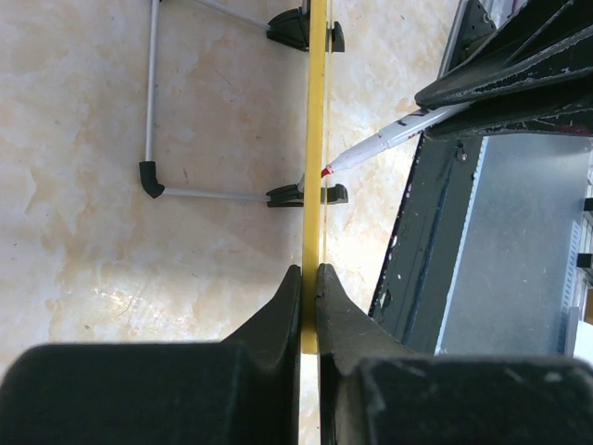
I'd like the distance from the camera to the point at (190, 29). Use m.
Approximately 0.307 metres.
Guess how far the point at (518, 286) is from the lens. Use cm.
Around 61.1 centimetres.
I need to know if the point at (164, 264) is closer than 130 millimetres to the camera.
No.
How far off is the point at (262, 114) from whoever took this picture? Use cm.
Maybe 34.3 centimetres.
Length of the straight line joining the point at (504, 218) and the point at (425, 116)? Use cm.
Straight line: 49.2 centimetres.
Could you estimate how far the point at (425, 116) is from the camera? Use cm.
The camera is 17.5 centimetres from the point at (425, 116).
